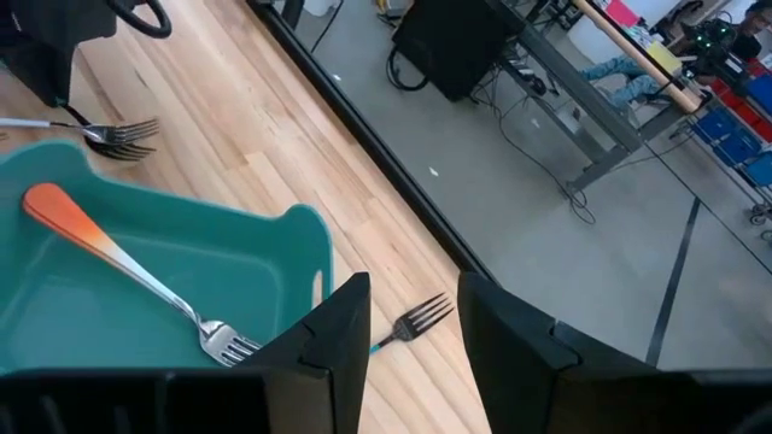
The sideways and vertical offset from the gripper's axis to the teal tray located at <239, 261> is 14 centimeters left and 10 centimeters down.
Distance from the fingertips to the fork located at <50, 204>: 27 centimeters.
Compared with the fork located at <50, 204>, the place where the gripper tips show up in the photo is lower.
